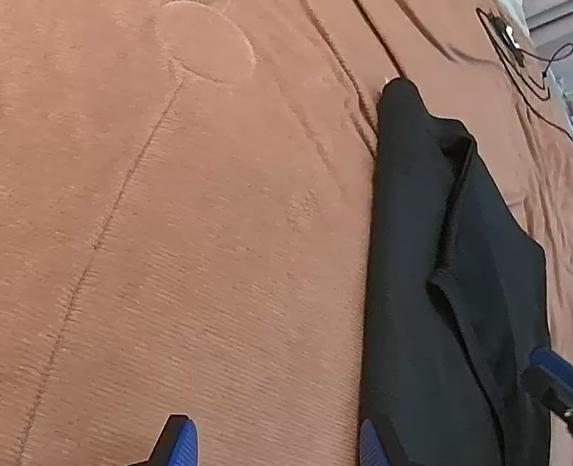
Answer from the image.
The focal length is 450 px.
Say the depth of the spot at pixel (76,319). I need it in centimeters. ~12 centimetres
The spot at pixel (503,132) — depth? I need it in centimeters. ~49 centimetres
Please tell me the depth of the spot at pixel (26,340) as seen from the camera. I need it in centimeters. ~11 centimetres
